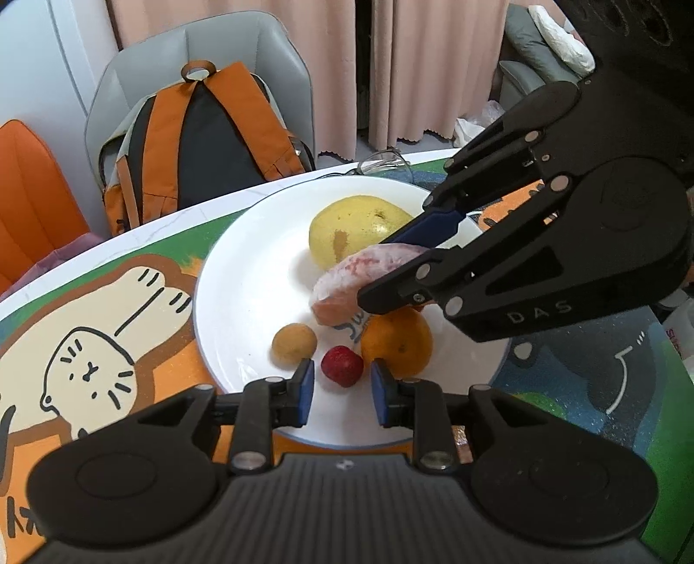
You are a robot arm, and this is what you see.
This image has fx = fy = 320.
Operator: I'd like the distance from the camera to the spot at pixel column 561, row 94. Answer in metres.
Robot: roughly 0.103 m
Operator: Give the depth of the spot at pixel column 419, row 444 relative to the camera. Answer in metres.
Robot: roughly 0.070 m
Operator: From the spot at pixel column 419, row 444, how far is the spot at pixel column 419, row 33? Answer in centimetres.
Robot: roughly 161.5 cm
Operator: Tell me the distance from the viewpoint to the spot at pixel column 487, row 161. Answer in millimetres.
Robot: roughly 128 mm
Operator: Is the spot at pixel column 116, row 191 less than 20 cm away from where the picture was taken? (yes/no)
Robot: no
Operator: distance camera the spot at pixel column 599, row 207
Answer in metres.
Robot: roughly 0.070 m
